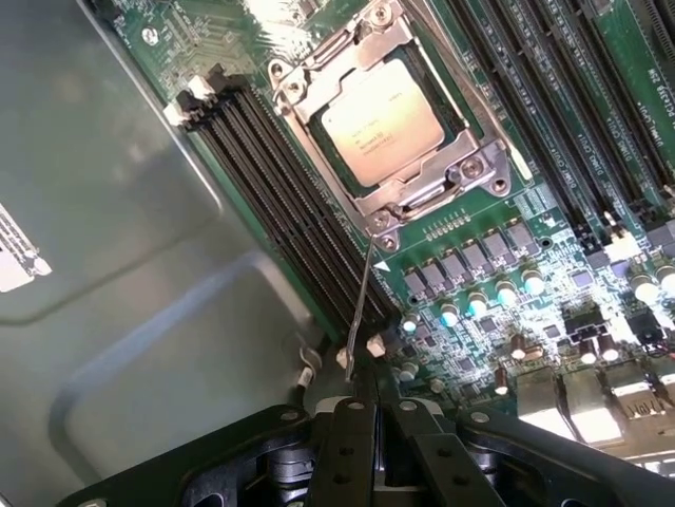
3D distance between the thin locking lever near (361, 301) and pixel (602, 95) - 13cm
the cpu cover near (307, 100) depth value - 18cm
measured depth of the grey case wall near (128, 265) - 16cm
